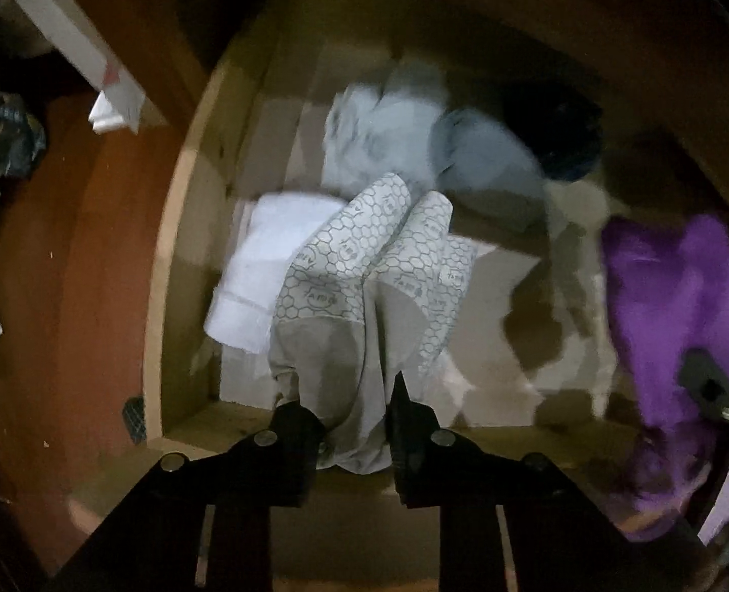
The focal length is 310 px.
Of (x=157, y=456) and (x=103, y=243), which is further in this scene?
(x=103, y=243)

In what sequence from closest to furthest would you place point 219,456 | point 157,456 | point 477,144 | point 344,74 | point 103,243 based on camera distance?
point 219,456, point 157,456, point 477,144, point 344,74, point 103,243

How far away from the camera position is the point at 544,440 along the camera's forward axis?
17.9 centimetres

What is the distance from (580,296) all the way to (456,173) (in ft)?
0.52

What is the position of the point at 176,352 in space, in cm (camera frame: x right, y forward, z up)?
(-9.0, 13.0, -2.7)

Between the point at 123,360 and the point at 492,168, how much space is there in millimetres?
578

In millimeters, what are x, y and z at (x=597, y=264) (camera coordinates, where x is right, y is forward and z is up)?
(205, 219, 28)

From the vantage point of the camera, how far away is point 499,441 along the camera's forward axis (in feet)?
0.59

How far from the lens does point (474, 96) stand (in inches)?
8.15

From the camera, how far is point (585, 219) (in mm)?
220

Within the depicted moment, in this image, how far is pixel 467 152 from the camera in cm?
15.0

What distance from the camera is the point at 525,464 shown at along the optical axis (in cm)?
6.7

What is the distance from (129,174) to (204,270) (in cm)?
48.8

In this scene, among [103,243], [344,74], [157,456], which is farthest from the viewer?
[103,243]

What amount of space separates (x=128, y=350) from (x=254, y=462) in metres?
0.50

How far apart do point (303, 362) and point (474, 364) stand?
5.33 inches

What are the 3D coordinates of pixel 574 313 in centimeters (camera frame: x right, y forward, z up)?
(17.2, 21.4, -1.3)

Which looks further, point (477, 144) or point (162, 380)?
point (477, 144)

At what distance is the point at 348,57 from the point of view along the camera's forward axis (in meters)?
0.20

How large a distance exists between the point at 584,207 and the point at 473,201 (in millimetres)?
142

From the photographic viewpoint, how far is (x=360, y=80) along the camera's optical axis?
0.20 m

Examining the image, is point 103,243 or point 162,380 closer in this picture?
point 162,380

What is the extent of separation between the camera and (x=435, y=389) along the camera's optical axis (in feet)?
0.66
